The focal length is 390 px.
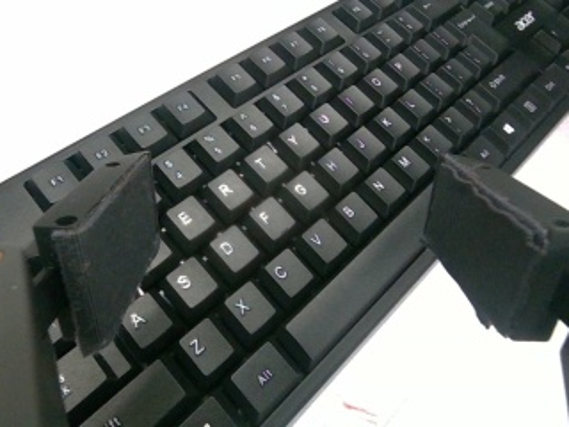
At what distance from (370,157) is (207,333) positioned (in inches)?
3.84

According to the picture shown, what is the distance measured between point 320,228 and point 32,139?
0.13 metres

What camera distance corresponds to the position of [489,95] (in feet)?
0.66

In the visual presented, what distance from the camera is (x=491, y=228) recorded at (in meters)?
0.08

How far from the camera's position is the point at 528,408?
15.3 centimetres

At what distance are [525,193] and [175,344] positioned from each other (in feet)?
0.34

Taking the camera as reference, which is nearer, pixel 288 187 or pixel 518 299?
pixel 518 299

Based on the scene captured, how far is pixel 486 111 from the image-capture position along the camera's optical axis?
0.634 feet

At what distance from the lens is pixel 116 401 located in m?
0.11

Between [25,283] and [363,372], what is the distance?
12.2 cm

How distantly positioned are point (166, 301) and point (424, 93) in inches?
6.06

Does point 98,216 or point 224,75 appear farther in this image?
point 224,75

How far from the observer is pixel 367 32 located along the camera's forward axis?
0.20 m

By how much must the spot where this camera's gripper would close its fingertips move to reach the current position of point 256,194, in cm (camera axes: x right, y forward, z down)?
(-1.1, 4.3, -0.3)

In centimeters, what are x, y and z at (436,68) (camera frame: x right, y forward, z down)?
(7.9, 20.5, -7.6)

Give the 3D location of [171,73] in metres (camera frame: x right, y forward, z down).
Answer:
(-0.057, 0.192, -0.070)

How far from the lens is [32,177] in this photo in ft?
0.44

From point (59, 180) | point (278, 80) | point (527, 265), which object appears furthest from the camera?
point (278, 80)

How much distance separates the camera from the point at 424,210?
0.536 ft

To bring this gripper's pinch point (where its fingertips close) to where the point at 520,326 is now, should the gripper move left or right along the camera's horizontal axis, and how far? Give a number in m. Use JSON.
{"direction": "right", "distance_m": 0.046}

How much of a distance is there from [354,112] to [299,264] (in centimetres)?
7.7

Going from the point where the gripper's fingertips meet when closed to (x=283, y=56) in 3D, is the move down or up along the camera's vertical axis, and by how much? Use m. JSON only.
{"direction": "up", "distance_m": 0.071}

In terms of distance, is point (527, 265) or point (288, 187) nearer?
point (527, 265)

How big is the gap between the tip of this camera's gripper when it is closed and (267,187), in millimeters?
44

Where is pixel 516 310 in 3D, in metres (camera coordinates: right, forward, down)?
(0.045, 0.076, 0.019)

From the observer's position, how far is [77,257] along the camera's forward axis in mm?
70

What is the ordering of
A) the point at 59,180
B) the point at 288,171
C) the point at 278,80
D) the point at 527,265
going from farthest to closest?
the point at 278,80
the point at 288,171
the point at 59,180
the point at 527,265
